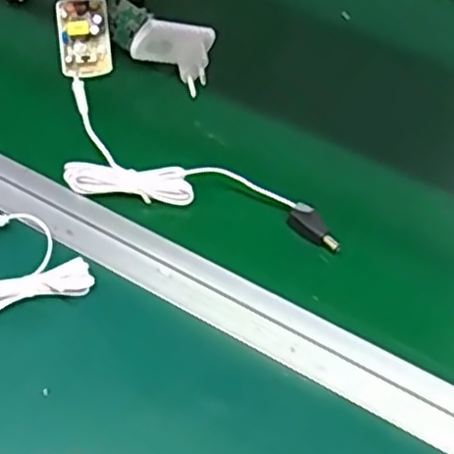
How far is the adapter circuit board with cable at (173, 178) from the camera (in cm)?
48.9
